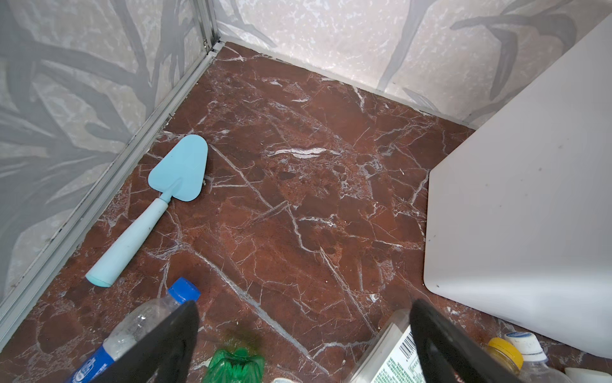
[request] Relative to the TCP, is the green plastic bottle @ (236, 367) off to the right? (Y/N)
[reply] N
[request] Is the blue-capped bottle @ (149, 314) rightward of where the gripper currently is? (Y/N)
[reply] N
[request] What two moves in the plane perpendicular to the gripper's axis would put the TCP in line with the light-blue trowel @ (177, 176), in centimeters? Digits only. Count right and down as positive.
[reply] -17.4, 3.0
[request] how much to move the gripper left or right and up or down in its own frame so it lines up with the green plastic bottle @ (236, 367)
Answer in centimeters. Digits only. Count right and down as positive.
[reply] -6.3, 14.3
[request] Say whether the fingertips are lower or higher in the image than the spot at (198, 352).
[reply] higher
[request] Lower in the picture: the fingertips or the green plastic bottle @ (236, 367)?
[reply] the green plastic bottle @ (236, 367)
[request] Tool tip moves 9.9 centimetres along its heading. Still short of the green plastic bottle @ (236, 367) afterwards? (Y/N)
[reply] N
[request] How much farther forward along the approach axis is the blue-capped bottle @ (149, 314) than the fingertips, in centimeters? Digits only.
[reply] 7.7
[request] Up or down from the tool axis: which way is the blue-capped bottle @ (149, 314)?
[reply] down
